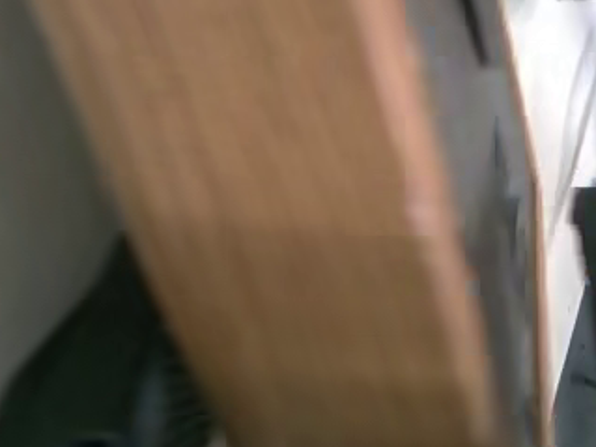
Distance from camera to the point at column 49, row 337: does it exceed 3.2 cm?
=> Yes.
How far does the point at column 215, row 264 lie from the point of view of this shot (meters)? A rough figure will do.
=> About 0.06 m.
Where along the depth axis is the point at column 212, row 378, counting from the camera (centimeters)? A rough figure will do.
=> Looks like 7 cm.
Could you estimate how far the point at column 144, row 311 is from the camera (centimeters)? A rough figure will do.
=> 7 cm from the camera.
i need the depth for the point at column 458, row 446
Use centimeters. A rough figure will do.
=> Roughly 6 cm.
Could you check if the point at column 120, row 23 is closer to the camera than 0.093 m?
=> Yes.
